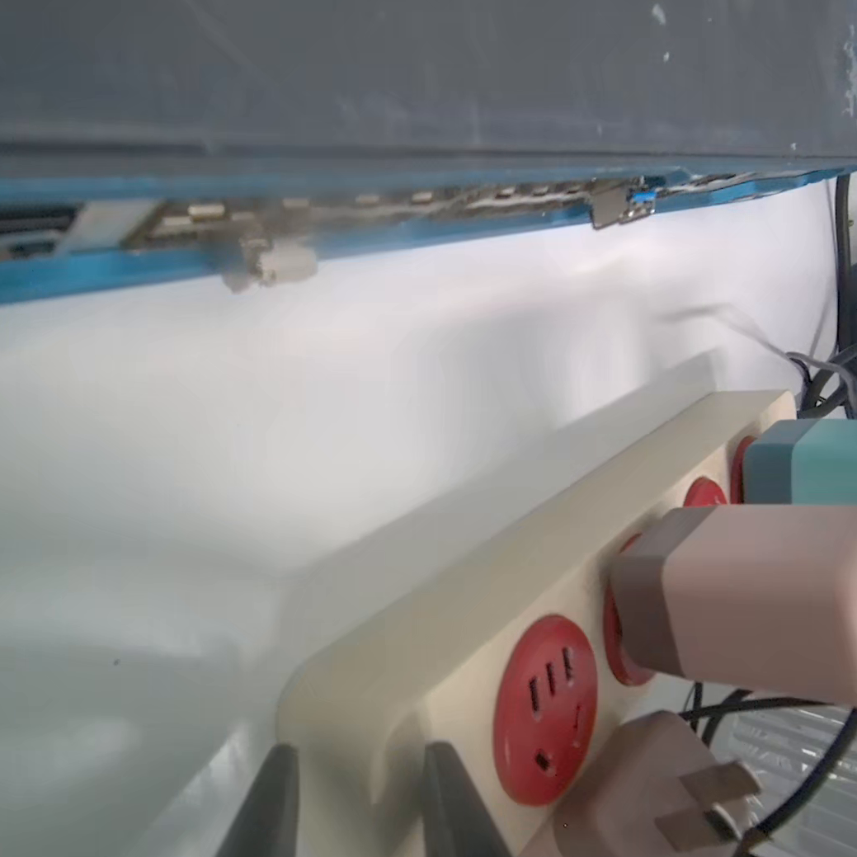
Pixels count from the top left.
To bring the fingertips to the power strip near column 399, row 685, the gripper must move 1 cm to the right, 1 cm up and 1 cm forward.
